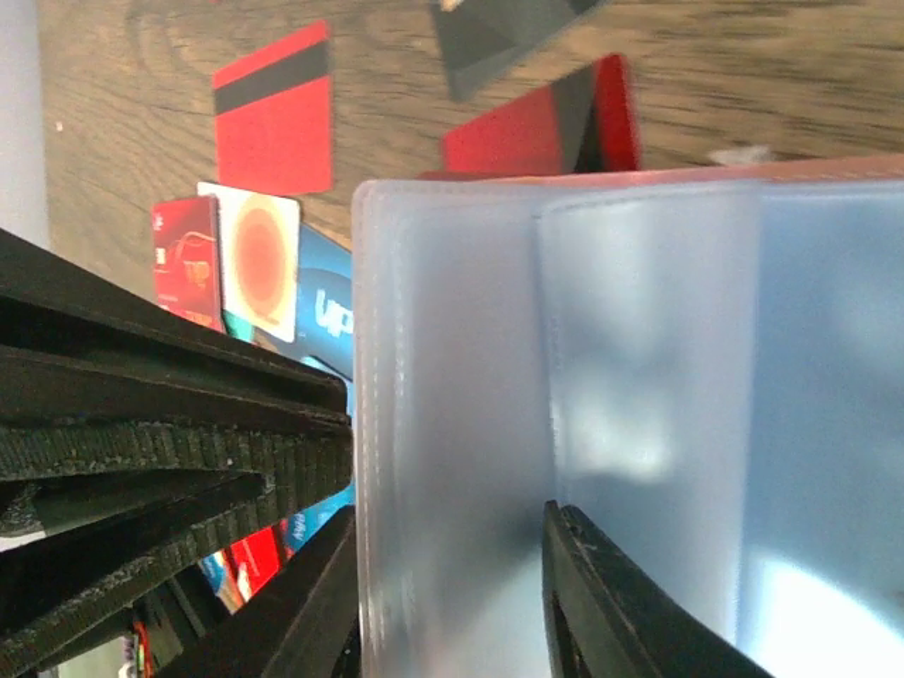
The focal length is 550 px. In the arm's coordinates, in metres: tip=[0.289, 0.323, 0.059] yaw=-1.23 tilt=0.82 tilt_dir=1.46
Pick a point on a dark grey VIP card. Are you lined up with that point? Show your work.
Dark grey VIP card: pixel (485, 36)
Going straight down, the gripper lands at: (458, 537)
Error right in the picture ≈ -0.031 m (measured parallel to the ground, though from here the point appears right of the landing spot)
Error up in the picture ≈ 0.103 m
Picture right, in the arm's axes = (cos(yaw), sin(yaw)) = (cos(-1.23), sin(-1.23)) = (0.334, -0.942)
Picture up, in the arm's axes = (-sin(yaw), cos(yaw)) = (0.942, 0.334)
Move = error right × picture right + error up × picture up = -0.031 × (0.334, -0.942) + 0.103 × (0.942, 0.334) = (0.087, 0.064) m
New position = tip + move = (0.289, 0.323) + (0.087, 0.064) = (0.376, 0.387) m
Distance to move = √(0.087² + 0.064²) = 0.108 m
Lined up (within 0.02 m)? 0.108 ≥ 0.02, so no
